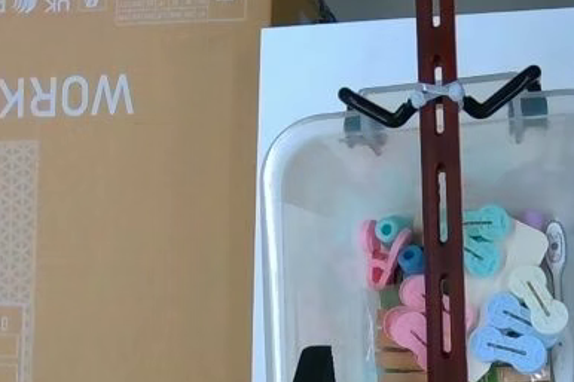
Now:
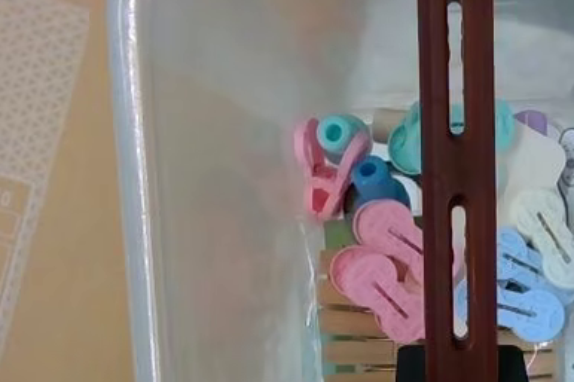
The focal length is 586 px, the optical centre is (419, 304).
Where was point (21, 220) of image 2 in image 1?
[20, 339]
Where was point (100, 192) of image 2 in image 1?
[78, 295]
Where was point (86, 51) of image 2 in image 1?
[40, 175]
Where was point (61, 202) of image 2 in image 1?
[49, 314]
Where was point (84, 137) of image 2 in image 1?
[54, 251]
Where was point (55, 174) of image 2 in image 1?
[39, 290]
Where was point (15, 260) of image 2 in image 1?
[23, 376]
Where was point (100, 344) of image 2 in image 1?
out of view
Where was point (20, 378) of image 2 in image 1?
out of view
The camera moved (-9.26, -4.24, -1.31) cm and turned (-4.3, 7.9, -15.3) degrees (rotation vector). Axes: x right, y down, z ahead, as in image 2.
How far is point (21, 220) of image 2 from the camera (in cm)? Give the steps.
Same point in image 1: (20, 339)
Lens distortion: small
With the camera's turn undone = (20, 339) rotated by (4.3, -7.9, 15.3) degrees = (-101, 166)
Disparity in x = -101 − 21 = -122 px
Pixels from centre = -101 − 419 = -520 px
Depth = (focal length × move right − pixels from centre × move ahead) / disparity = (586 × (-9.26) − (-520) × (-1.31)) / (-122) = (-5426.36 − 681.2) / (-122) = -6107.56 / (-122) = 50.1 cm
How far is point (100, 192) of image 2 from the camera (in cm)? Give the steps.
Same point in image 1: (78, 295)
Lens distortion: small
With the camera's turn undone = (78, 295) rotated by (4.3, -7.9, 15.3) degrees = (-21, 137)
Disparity in x = -21 − 100 = -121 px
Pixels from centre = -21 − 419 = -440 px
Depth = (focal length × move right − pixels from centre × move ahead) / disparity = (586 × (-9.26) − (-440) × (-1.31)) / (-121) = (-5426.36 − 576.4) / (-121) = -6002.76 / (-121) = 49.6 cm
